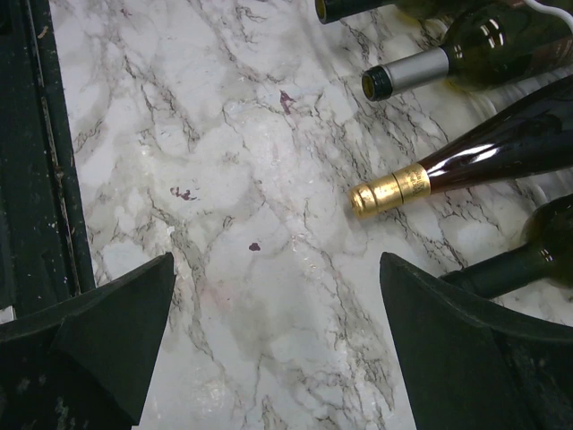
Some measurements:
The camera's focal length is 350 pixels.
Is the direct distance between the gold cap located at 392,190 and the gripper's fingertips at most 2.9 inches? no
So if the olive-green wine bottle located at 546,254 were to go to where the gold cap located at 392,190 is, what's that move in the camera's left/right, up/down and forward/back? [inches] 4.0 to the left, 1.9 up, 1.3 forward
